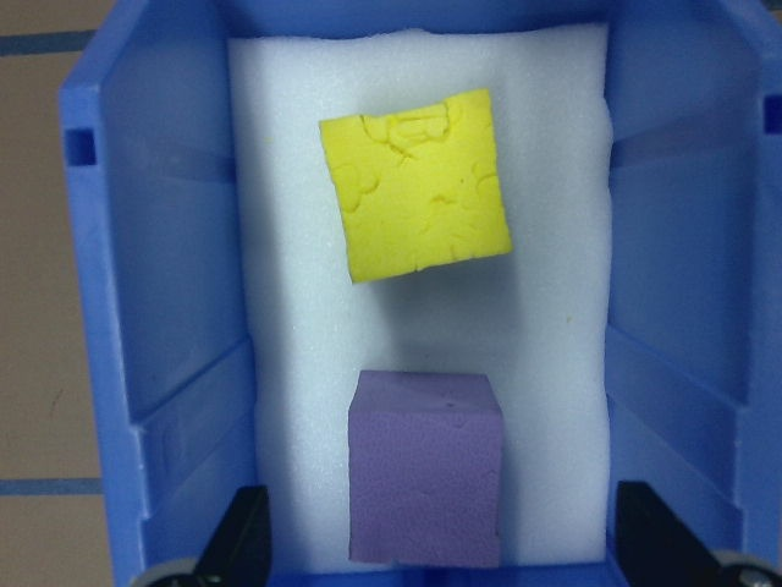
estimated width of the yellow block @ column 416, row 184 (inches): 2.4
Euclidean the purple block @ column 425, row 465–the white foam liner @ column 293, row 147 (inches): 5.6
